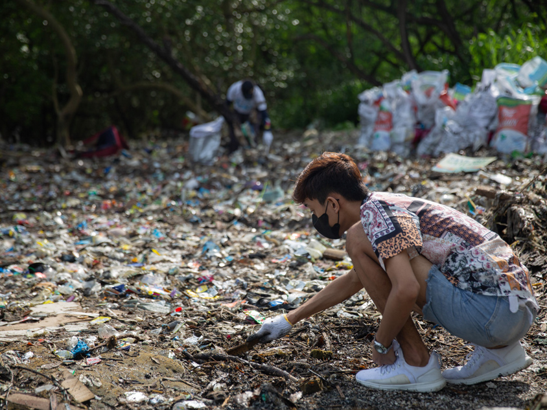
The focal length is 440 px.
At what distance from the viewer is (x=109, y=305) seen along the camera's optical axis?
2789mm

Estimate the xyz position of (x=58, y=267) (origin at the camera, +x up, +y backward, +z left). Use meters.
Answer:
(-0.48, -3.38, 1.66)

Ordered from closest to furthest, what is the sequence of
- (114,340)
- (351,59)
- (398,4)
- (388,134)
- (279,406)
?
(279,406) < (114,340) < (388,134) < (398,4) < (351,59)

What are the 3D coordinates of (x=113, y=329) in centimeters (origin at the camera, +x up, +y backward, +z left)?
(-67, -237, 87)

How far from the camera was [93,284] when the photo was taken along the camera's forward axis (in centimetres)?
308

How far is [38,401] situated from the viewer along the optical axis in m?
1.70

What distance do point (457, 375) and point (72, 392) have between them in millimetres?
1560

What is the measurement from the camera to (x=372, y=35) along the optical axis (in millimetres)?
11237

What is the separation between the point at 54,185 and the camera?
6.52 m

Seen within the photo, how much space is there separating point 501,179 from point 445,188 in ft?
1.64

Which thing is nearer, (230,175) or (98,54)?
(230,175)

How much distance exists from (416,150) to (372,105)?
1.00 metres

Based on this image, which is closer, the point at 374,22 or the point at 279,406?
the point at 279,406

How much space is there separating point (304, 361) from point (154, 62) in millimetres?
9684

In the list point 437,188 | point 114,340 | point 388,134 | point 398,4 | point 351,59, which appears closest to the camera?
point 114,340

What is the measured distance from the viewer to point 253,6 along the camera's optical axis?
10.4m

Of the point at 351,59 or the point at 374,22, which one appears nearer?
the point at 351,59

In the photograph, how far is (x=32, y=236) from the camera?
4.31m

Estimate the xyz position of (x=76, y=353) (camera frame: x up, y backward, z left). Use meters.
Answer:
(-0.70, -2.06, 0.93)

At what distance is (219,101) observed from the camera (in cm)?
772

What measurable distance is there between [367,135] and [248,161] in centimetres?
189

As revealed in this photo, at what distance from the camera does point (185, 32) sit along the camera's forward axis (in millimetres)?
9543

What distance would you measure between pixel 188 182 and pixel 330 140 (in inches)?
118
